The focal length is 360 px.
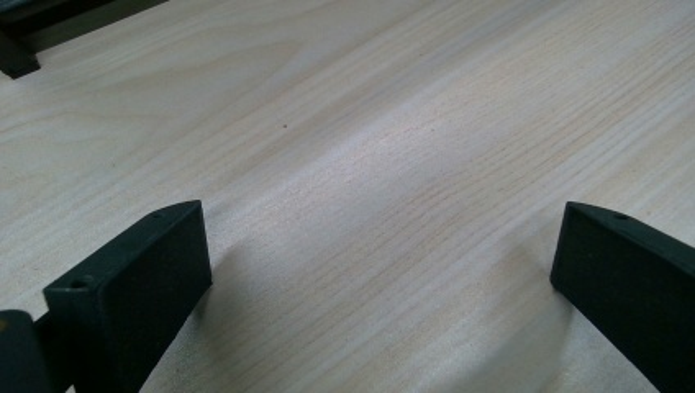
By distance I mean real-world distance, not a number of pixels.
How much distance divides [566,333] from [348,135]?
117 millimetres

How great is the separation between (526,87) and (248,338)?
0.576ft

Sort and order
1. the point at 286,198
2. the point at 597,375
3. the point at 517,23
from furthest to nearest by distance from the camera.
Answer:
the point at 517,23, the point at 286,198, the point at 597,375

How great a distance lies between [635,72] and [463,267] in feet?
0.500

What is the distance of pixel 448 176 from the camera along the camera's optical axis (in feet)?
0.513

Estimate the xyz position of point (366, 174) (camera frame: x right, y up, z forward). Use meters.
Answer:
(0.008, 0.010, 0.157)

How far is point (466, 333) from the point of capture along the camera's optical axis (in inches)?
4.94

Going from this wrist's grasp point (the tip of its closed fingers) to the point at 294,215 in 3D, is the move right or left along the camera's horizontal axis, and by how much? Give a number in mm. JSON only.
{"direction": "left", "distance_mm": 32}

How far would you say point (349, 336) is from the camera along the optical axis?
0.125 m

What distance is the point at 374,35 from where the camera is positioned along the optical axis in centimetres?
20.1

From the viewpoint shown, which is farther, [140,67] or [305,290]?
[140,67]

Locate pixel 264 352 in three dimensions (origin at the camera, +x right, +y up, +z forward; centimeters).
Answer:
(-2.9, -5.4, 12.3)

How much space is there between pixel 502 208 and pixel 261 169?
10.5cm

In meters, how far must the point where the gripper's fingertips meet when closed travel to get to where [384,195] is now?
0.040

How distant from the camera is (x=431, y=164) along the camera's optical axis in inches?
6.26

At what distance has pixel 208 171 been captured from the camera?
158 millimetres

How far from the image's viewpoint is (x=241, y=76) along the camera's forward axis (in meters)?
0.184

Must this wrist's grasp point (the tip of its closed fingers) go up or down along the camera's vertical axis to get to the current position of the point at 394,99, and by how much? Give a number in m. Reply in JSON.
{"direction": "up", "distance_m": 0.056}

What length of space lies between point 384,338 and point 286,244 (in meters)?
0.051

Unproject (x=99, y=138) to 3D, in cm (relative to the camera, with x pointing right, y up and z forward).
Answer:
(-11.7, 2.8, 16.6)

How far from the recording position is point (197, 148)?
0.164m

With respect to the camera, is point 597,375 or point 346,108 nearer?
point 597,375

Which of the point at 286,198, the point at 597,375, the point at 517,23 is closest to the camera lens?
the point at 597,375

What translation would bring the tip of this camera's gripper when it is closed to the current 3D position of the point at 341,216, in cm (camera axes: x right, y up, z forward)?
(-1.2, -0.1, 3.3)

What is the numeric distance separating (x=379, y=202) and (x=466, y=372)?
0.070 metres

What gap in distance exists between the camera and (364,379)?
119 mm
